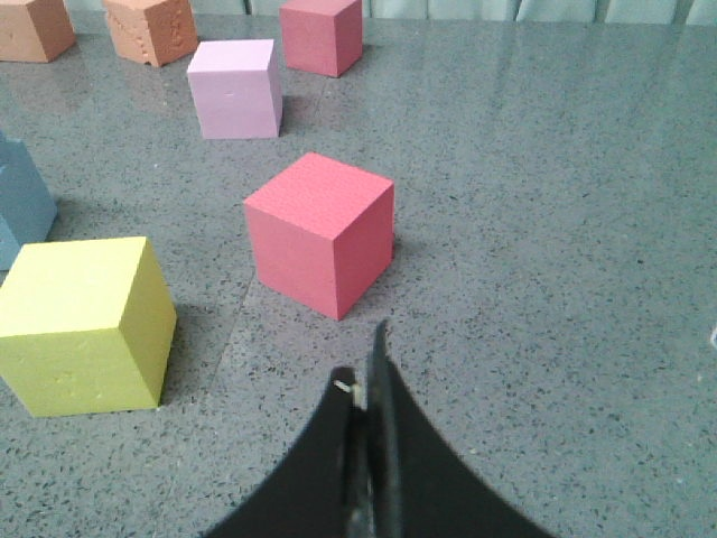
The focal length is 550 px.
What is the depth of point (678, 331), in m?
0.303
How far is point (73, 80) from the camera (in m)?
0.557
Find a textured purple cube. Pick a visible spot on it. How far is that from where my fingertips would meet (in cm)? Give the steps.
Where the fingertips would meet: pixel (369, 407), depth ≈ 11.7 cm
Textured purple cube: pixel (235, 84), depth ≈ 43.2 cm
Ahead = object depth - fingertip depth = 43.2 - 11.7 = 31.5 cm
Right of the fingertips ≈ -9.6 cm
Down from the fingertips ≈ -16.5 cm
Total distance = sqrt(ahead^2 + right^2 + down^2) = sqrt(31.5^2 + (-9.6)^2 + (-16.5)^2) = 36.8 cm
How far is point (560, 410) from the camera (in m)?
0.268
